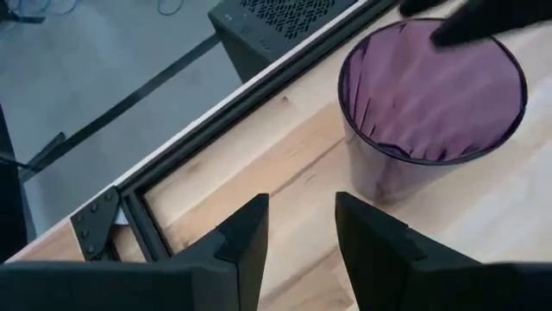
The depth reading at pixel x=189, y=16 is 1.5 m.
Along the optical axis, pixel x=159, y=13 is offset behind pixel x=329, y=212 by 1.3 m.
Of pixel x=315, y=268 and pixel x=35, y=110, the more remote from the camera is pixel x=35, y=110.
